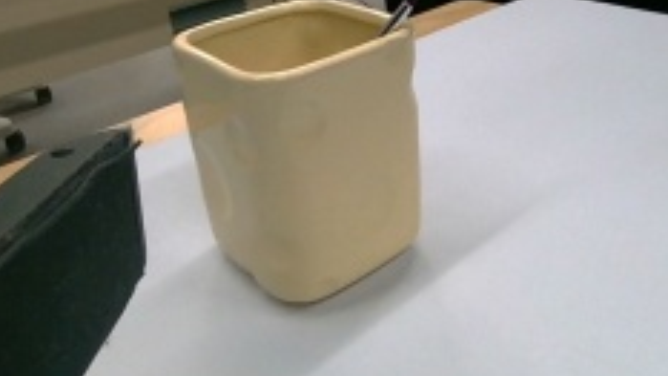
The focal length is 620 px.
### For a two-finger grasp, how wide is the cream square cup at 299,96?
about 94 mm

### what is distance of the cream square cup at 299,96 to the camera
about 221 mm

